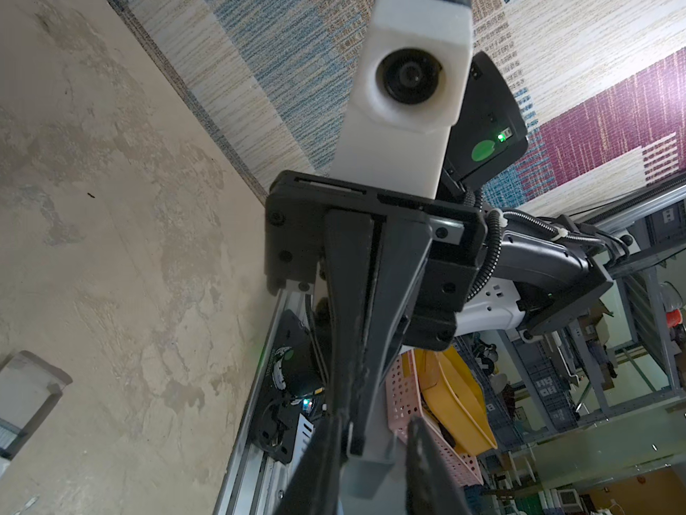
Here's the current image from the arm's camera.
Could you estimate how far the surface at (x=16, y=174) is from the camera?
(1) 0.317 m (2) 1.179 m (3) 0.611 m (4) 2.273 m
(1) 0.317 m
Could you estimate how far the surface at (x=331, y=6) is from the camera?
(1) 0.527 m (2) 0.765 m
(1) 0.527 m
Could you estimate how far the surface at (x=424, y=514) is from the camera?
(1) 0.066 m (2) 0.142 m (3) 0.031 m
(1) 0.066 m
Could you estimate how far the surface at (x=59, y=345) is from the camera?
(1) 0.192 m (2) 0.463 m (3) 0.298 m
(3) 0.298 m
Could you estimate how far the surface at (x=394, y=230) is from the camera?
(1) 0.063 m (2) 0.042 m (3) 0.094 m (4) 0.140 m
(4) 0.140 m
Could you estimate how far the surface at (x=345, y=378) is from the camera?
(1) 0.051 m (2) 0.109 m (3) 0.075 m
(2) 0.109 m
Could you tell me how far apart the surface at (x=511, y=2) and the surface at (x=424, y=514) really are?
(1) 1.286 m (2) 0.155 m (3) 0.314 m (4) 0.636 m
(4) 0.636 m
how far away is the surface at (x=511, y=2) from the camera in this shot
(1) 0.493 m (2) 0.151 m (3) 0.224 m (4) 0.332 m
(1) 0.493 m
